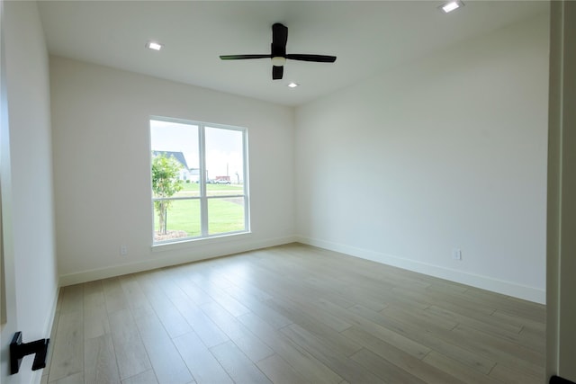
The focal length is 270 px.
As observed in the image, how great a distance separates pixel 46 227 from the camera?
2.54 meters

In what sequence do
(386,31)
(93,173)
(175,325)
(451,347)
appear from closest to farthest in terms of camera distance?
(451,347)
(175,325)
(386,31)
(93,173)

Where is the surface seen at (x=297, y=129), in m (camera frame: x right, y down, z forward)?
(0.20, -1.32, 5.71)

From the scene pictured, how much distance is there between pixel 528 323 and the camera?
2.39 metres

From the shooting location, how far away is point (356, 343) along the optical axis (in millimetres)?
2137

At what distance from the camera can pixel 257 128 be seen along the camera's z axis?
523 cm

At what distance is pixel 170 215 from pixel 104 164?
46.5 inches

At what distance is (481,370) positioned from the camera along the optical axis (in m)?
1.81

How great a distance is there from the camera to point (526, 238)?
284cm

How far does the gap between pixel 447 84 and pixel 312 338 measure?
335 cm

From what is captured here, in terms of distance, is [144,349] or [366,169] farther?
[366,169]

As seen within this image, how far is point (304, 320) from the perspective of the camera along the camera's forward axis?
8.19 feet

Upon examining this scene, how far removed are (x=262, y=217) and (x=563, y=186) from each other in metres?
5.01

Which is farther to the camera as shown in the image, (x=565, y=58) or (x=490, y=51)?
(x=490, y=51)

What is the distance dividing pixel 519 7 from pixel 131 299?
195 inches

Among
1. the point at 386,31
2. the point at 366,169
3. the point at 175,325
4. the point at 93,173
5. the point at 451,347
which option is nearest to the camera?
the point at 451,347

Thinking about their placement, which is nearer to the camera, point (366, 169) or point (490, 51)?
point (490, 51)

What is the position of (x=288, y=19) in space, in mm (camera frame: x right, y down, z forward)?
(5, -1737, 2707)

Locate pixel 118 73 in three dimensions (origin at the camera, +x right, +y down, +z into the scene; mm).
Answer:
(-2382, -1668, 3781)

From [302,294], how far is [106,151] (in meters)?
3.22

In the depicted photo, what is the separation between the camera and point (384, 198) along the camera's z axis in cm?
411

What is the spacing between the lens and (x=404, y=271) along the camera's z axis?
3.80 meters

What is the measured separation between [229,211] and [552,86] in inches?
193
